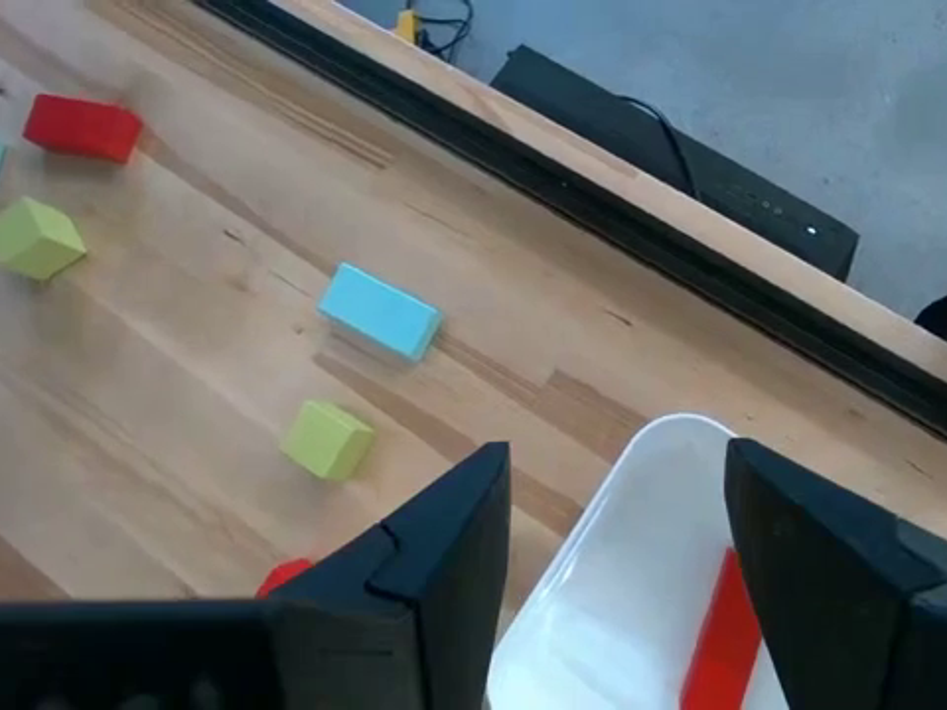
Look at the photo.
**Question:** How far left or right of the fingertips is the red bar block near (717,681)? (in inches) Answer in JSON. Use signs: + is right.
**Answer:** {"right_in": 2.4}

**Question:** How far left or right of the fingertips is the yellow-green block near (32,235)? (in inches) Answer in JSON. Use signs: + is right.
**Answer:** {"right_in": -12.4}

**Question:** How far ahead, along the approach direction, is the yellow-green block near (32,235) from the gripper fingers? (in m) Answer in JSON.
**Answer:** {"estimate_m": 0.265}

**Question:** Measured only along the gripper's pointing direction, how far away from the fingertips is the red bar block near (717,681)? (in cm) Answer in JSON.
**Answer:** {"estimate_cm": 12.9}

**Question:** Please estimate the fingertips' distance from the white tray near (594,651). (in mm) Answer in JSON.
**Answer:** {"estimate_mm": 243}

